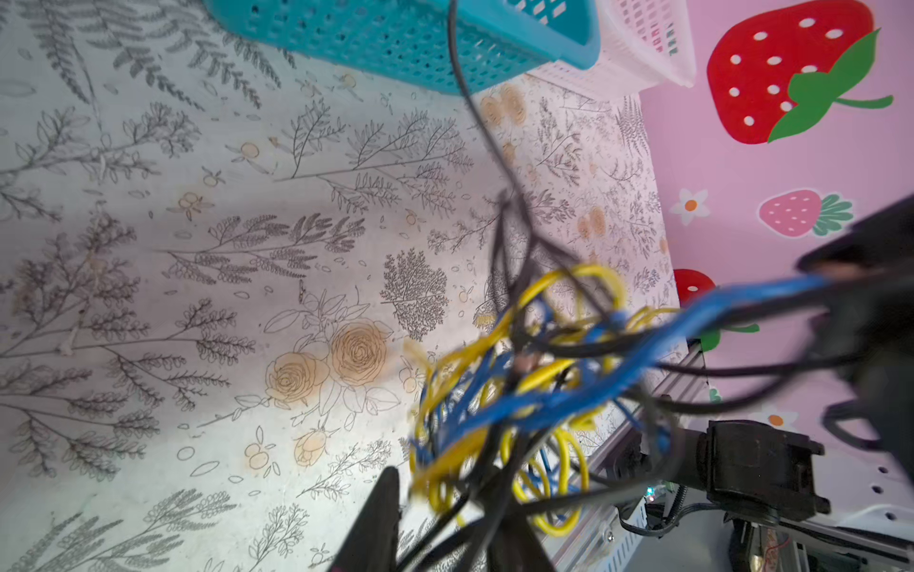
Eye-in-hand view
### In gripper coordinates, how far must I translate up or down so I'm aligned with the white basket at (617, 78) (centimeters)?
13.6 cm up.

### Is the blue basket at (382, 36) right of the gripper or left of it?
Left.

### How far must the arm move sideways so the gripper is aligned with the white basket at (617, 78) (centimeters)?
20.2 cm right.

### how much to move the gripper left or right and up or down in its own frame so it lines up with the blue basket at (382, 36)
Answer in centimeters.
3.3 cm left, then 13.3 cm up.

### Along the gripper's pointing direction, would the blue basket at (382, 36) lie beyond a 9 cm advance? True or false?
True.

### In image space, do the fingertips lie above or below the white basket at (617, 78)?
Below.

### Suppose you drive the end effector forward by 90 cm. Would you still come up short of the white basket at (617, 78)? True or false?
False.

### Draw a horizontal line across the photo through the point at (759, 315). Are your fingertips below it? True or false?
True.

